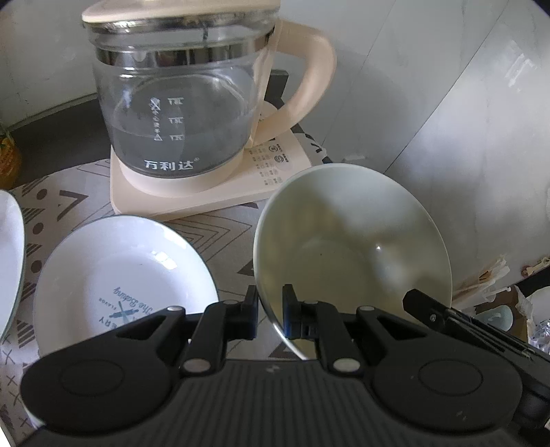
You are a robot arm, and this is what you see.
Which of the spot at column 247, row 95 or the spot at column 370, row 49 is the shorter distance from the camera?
the spot at column 247, row 95
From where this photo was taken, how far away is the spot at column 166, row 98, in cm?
~14cm
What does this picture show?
A black gripper is in front of a pale, hollow, rounded object, with white dishes and a clear glass pitcher on a patterned cloth nearby.
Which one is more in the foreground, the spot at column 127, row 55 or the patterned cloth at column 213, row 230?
the spot at column 127, row 55
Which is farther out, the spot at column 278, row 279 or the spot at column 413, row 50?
the spot at column 413, row 50
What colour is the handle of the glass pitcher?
Cream or beige
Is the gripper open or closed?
The gripper is slightly open, with a narrow gap between its fingers.
